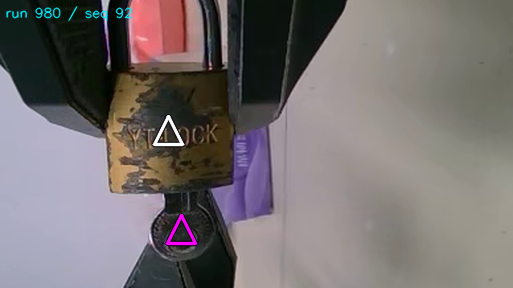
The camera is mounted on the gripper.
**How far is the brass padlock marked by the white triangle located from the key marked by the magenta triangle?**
22 millimeters.

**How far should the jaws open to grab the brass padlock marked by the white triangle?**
23 millimeters.

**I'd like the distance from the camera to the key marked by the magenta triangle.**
105 millimeters.

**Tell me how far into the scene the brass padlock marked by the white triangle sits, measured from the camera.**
94 millimeters.

